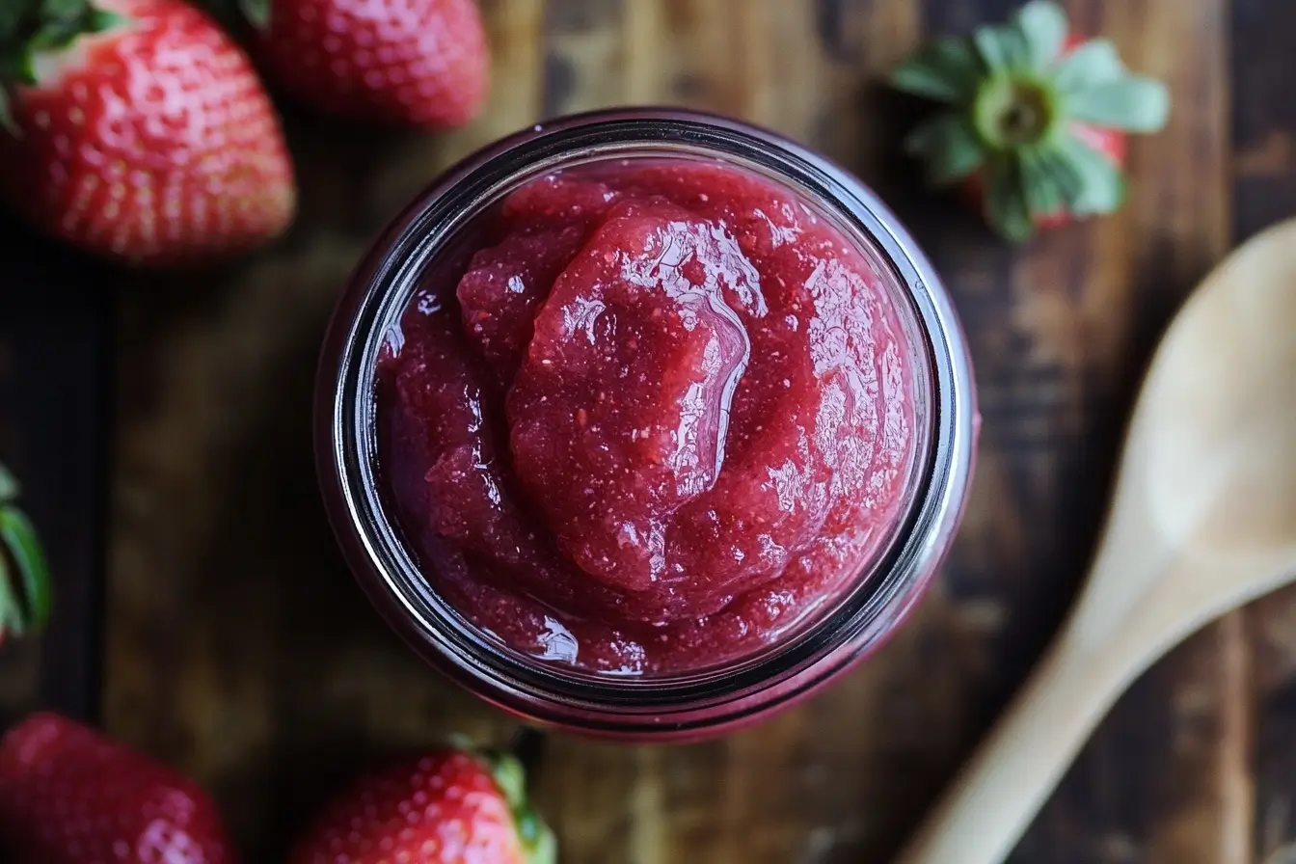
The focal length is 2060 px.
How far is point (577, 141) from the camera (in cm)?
25.5
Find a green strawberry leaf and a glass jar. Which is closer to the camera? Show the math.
Green strawberry leaf: pixel (1122, 104), depth ≈ 29.8 cm
Glass jar: pixel (662, 689), depth ≈ 24.6 cm
Comparison: 24.6 < 29.8
Closer: glass jar
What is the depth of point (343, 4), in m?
0.283
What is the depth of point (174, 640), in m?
0.299
